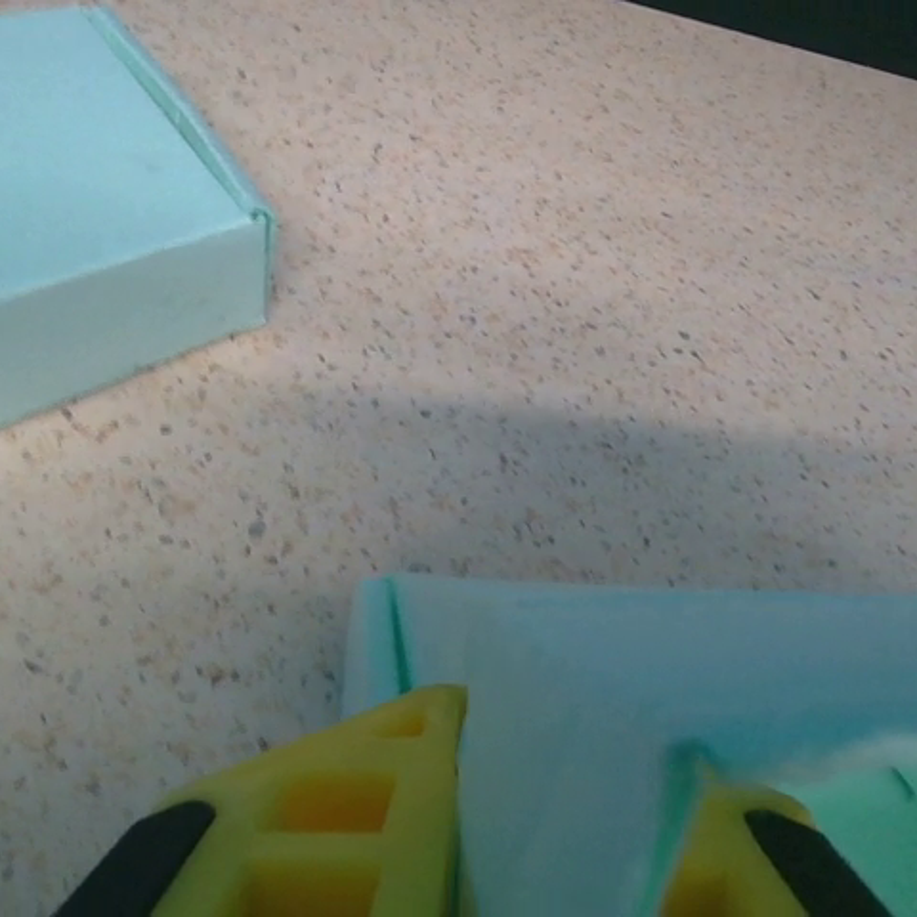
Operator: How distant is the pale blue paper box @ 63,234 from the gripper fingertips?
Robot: 15.7 cm
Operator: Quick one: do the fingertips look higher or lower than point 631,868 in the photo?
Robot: higher
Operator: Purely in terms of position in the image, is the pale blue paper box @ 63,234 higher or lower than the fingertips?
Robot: higher
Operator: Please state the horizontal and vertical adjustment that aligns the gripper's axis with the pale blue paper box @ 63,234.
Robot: 10.1 cm to the left; 4.0 cm up
